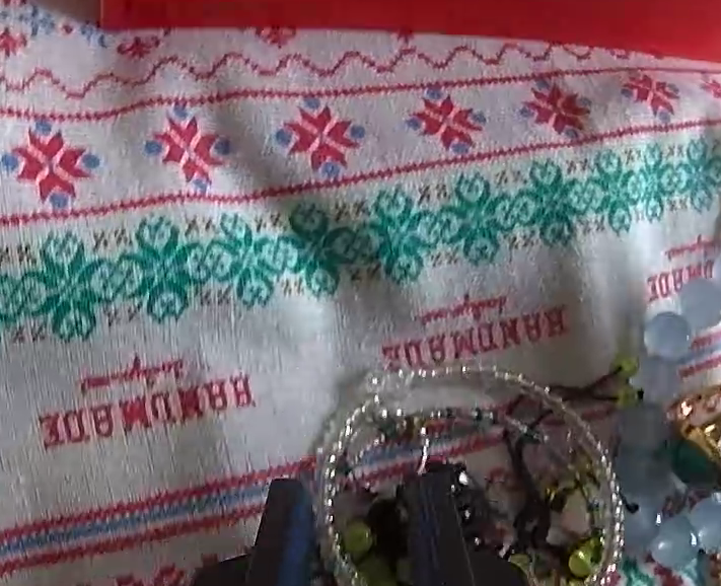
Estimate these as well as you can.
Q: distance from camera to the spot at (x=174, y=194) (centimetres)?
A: 13.3
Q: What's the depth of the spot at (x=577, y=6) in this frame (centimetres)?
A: 14.3
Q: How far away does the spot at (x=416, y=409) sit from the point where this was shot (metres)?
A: 0.140
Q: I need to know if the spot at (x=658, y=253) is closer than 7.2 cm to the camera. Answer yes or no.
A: No
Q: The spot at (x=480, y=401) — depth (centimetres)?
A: 14.4
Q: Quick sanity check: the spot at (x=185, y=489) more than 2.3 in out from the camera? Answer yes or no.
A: Yes
